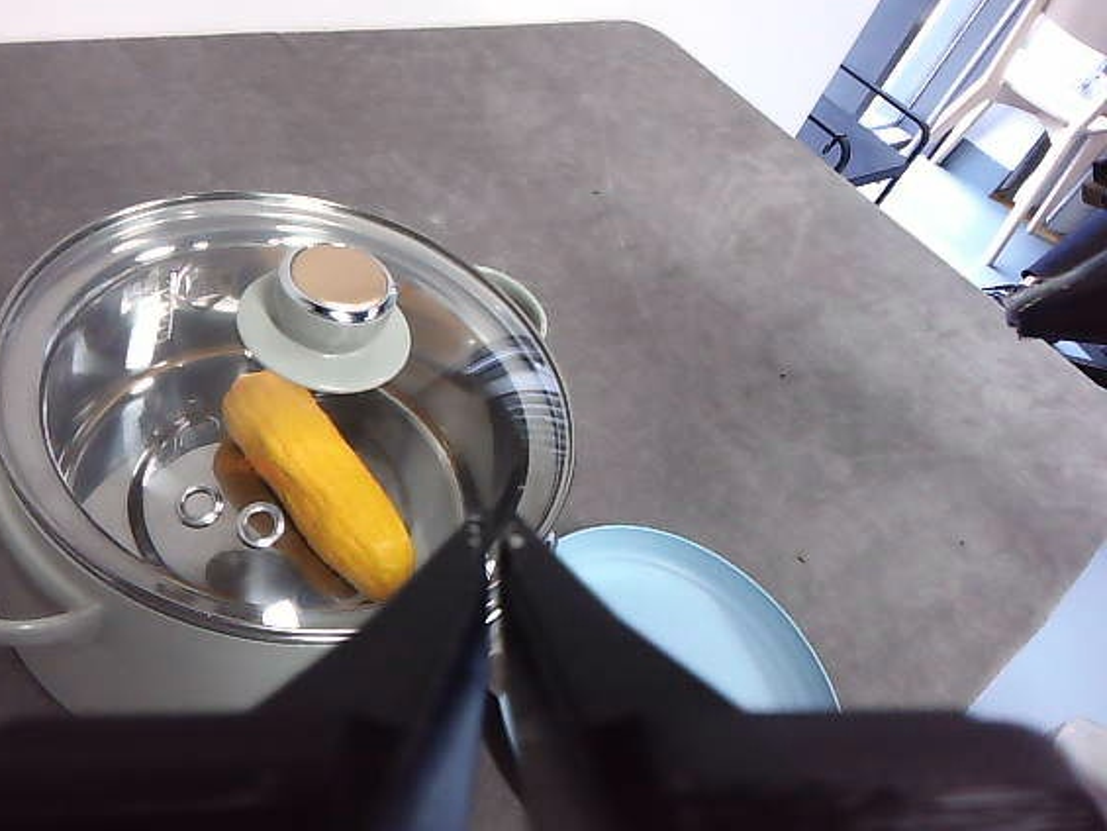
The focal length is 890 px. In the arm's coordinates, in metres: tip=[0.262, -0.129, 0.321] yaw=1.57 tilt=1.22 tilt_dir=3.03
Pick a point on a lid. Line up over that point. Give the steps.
Lid: at (273, 400)
Going straight down, the gripper lands: below the picture
Offset right in the picture ≈ -0.048 m
Offset up in the picture ≈ 0.224 m
Picture right, in the arm's axes = (cos(yaw), sin(yaw)) = (cos(1.57), sin(1.57)) = (0.001, 1.000)
Picture up, in the arm's axes = (-sin(yaw), cos(yaw)) = (-1.000, 0.001)
Move = offset right × picture right + offset up × picture up = -0.048 × (0.001, 1.000) + 0.224 × (-1.000, 0.001) = (-0.224, -0.048) m
Goal = tip + move = (0.262, -0.129) + (-0.224, -0.048) = (0.038, -0.177) m
Length of the move = √((-0.224)² + (-0.048)²) = 0.229 m
Lined up before moving (within 0.02 m)? 0.229 ≥ 0.02, so no
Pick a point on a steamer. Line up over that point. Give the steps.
Steamer: at (106, 647)
Going straight down, the gripper lands: below the picture
Offset right in the picture ≈ -0.080 m
Offset up in the picture ≈ 0.085 m
Picture right, in the arm's axes = (cos(yaw), sin(yaw)) = (cos(1.57), sin(1.57)) = (0.001, 1.000)
Picture up, in the arm's axes = (-sin(yaw), cos(yaw)) = (-1.000, 0.001)
Move = offset right × picture right + offset up × picture up = -0.080 × (0.001, 1.000) + 0.085 × (-1.000, 0.001) = (-0.085, -0.080) m
Goal = tip + move = (0.262, -0.129) + (-0.085, -0.080) = (0.177, -0.209) m
Length of the move = √((-0.085)² + (-0.080)²) = 0.117 m
Lined up before moving (within 0.02 m)? 0.117 ≥ 0.02, so no
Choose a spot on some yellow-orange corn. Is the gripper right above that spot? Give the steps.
Yellow-orange corn: at (322, 481)
Going straight down, the gripper lands: below the picture
Offset right in the picture ≈ -0.018 m
Offset up in the picture ≈ 0.187 m
Picture right, in the arm's axes = (cos(yaw), sin(yaw)) = (cos(1.57), sin(1.57)) = (0.001, 1.000)
Picture up, in the arm's axes = (-sin(yaw), cos(yaw)) = (-1.000, 0.001)
Move = offset right × picture right + offset up × picture up = -0.018 × (0.001, 1.000) + 0.187 × (-1.000, 0.001) = (-0.187, -0.018) m
Goal = tip + move = (0.262, -0.129) + (-0.187, -0.018) = (0.075, -0.147) m
Length of the move = √((-0.187)² + (-0.018)²) = 0.188 m
Lined up (within 0.02 m)? 0.188 ≥ 0.02, so no
